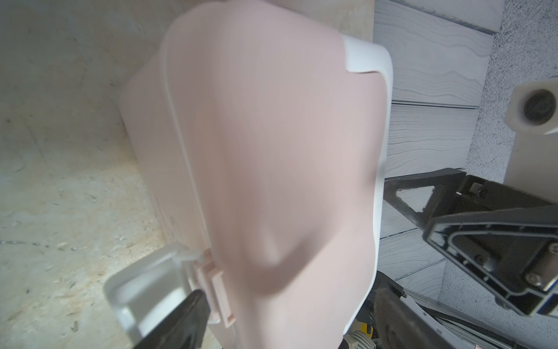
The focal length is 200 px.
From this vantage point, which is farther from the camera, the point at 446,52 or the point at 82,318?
the point at 446,52

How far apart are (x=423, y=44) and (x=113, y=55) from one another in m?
0.54

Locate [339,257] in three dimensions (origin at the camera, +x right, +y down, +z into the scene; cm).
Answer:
(3.5, 4.5, 12.8)

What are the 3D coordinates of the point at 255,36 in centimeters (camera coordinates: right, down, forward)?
(-0.9, -4.3, 6.1)

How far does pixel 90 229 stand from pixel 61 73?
0.10 m

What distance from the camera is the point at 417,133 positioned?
478 millimetres

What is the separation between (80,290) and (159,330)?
152 millimetres

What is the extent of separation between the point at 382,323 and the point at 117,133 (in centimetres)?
20.9

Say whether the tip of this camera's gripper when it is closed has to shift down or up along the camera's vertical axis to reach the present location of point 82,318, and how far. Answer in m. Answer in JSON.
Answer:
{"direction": "down", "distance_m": 0.051}

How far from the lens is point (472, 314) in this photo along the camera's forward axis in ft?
2.01

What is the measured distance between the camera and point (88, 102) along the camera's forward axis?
140 mm

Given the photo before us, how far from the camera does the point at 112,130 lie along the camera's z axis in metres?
0.15

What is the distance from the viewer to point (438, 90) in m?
0.43

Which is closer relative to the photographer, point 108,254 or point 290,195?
point 290,195

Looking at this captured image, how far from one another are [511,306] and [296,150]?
0.528 feet

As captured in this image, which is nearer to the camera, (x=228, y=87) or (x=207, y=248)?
(x=228, y=87)

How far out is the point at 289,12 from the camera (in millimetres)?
71

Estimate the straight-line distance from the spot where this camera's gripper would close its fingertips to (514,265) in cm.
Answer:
14.3

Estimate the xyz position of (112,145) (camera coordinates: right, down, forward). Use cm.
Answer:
(-13.6, -2.8, 15.3)

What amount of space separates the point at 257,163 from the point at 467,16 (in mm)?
565

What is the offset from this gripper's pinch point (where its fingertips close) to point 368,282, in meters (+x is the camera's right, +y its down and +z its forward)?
(0.074, 0.032, 0.078)

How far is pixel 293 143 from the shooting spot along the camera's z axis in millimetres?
79

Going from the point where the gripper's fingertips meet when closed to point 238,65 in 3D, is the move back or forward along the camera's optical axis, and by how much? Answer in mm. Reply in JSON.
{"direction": "back", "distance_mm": 35}

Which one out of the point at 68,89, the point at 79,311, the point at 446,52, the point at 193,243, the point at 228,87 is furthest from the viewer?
the point at 446,52

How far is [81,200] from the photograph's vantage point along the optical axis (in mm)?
146

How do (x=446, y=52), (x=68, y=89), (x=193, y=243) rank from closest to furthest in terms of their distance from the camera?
(x=193, y=243)
(x=68, y=89)
(x=446, y=52)

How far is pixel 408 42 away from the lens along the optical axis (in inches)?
16.75
